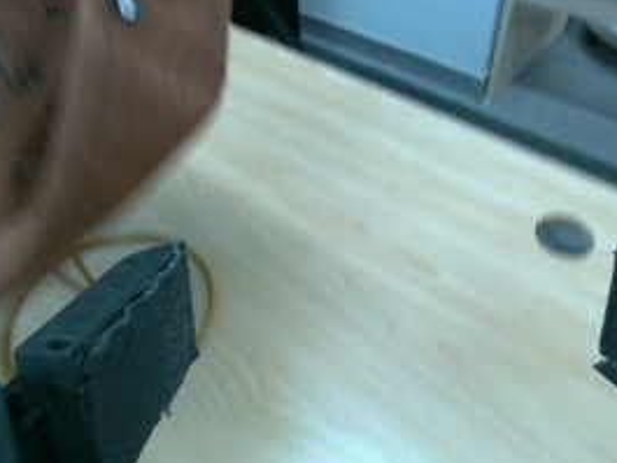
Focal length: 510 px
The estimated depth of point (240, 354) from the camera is 0.37m.
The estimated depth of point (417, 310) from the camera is 0.39m.
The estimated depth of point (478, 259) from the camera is 0.41m.
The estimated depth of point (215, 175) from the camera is 0.51m.
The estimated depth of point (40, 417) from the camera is 0.07m.
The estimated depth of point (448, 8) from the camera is 1.45m.
